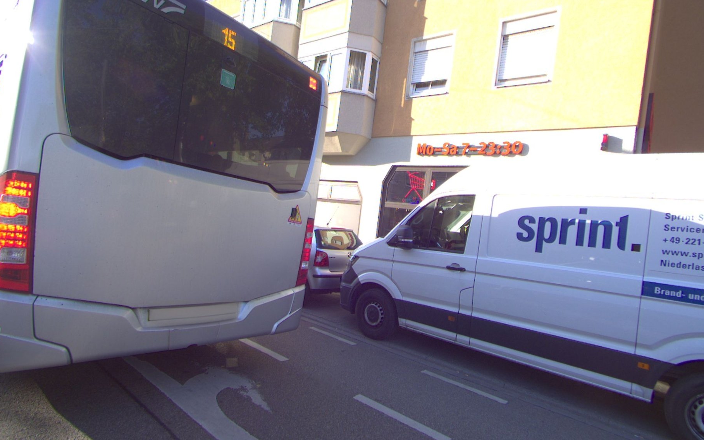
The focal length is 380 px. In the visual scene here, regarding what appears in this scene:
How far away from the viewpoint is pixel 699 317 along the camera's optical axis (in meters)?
3.20

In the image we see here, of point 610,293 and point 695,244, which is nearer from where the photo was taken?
point 695,244

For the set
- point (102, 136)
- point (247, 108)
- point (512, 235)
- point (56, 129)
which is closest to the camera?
point (56, 129)

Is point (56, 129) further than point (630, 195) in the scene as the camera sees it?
No

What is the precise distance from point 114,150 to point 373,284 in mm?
3858

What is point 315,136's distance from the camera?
387cm

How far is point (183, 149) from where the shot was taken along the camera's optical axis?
286 centimetres

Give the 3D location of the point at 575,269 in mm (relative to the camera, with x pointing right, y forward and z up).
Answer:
(2280, 3844, -491)

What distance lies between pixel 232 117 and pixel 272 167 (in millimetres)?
564

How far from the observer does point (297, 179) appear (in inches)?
148

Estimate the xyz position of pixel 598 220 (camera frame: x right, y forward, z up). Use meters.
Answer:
(2.47, 3.79, 0.00)

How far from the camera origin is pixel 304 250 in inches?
153

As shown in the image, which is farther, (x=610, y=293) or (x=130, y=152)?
(x=610, y=293)

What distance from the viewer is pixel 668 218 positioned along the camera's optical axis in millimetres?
3398

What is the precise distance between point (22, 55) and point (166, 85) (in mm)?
761

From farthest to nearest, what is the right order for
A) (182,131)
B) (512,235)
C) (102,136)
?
(512,235)
(182,131)
(102,136)

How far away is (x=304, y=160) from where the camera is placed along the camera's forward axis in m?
3.84

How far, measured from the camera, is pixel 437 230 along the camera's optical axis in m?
5.24

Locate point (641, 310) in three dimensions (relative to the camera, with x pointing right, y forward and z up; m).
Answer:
(2.65, 3.44, -0.80)

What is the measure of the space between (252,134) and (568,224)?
10.6 ft

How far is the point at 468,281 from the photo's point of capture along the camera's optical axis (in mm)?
4520

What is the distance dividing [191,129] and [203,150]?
0.18m

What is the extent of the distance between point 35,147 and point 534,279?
4.32 metres
